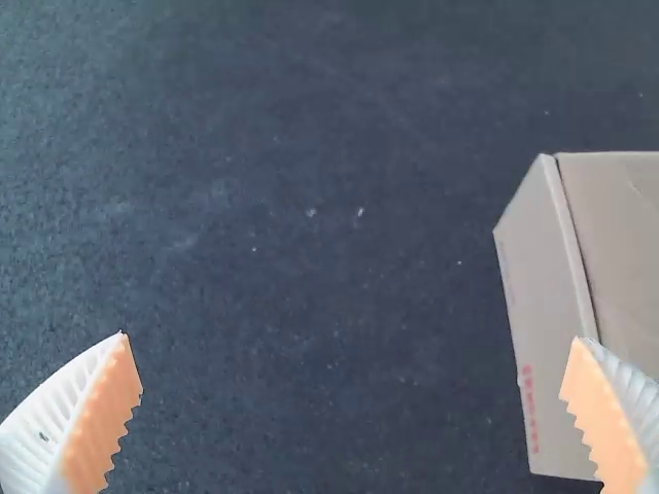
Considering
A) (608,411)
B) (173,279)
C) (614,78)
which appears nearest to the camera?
(608,411)

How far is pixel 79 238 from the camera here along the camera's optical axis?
11.32 inches

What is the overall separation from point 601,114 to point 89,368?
32.7 centimetres

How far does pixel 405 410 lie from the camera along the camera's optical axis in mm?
265

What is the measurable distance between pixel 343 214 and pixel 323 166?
30 mm

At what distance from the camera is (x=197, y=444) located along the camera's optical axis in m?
0.256

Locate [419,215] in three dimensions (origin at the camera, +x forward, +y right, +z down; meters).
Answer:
(0.297, 0.034, -0.022)

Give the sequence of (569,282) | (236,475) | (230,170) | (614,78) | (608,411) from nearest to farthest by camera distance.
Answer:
(608,411) → (569,282) → (236,475) → (230,170) → (614,78)

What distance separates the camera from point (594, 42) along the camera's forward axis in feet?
1.134

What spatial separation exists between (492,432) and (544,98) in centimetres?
20.3

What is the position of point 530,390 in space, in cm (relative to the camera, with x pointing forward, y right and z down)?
(25.2, 8.3, 6.3)

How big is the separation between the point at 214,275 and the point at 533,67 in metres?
0.235

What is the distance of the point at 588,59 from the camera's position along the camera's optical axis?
33.9cm

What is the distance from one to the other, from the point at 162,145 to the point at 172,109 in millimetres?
25

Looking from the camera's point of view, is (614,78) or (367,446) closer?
(367,446)

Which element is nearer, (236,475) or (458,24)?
(236,475)

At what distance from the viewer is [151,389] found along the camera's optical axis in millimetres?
264

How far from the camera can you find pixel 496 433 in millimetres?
262

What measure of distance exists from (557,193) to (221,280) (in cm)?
16.9

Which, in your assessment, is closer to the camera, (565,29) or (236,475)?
(236,475)

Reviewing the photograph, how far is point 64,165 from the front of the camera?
0.302 meters

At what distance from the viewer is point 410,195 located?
301 mm

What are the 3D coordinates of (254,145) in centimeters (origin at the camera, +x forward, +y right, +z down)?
(30.8, -5.6, -6.2)
